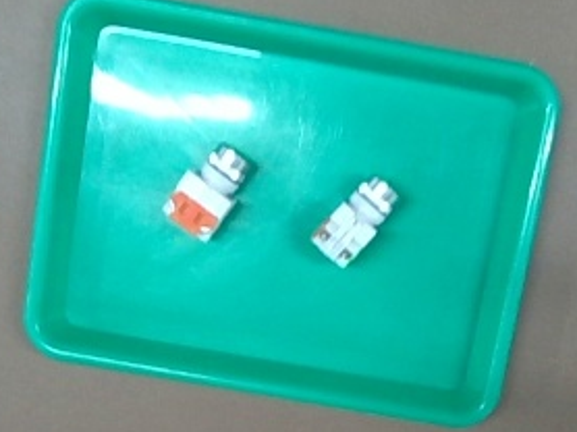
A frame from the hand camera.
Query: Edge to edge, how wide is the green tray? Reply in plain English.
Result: 33.7 cm wide.
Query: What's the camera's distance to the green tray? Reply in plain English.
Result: About 58.7 cm.
